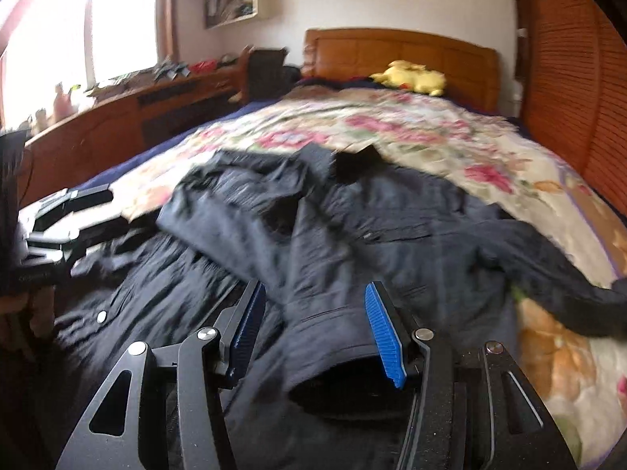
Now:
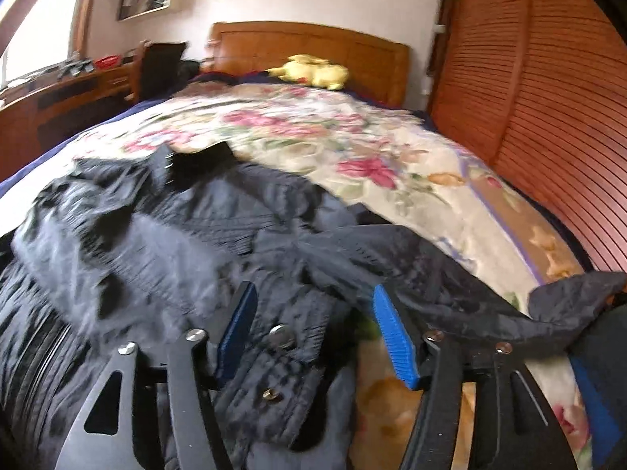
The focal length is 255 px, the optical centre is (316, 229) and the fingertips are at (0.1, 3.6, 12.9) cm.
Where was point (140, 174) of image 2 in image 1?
[300, 167]
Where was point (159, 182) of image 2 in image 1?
[321, 175]
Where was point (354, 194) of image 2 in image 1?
[485, 196]
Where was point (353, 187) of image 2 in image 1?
[482, 190]
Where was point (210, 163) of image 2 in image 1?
[367, 162]
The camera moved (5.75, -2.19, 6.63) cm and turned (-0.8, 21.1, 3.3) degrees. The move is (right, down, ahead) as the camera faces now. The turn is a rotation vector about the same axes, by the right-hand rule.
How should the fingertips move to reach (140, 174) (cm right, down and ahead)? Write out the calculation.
Match in image 1: (300, 167)
Lens distortion: too large to triangulate
Depth ≈ 25.1 cm
Right of the camera ≈ -21.4 cm
Down from the camera ≈ -6.8 cm
From the fingertips = (right, down, depth) - fingertips = (-21.4, -6.8, 25.1) - (0.1, 3.6, 12.9) = (-21.5, -10.4, 12.2) cm
Would closing now pinch that exact spot? no
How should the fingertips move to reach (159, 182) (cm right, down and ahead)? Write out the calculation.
Match in image 1: (321, 175)
Lens distortion: too large to triangulate
Depth ≈ 24.8 cm
Right of the camera ≈ -18.0 cm
Down from the camera ≈ -5.5 cm
From the fingertips = (right, down, depth) - fingertips = (-18.0, -5.5, 24.8) - (0.1, 3.6, 12.9) = (-18.1, -9.1, 11.9) cm
Would closing now pinch that exact spot? no
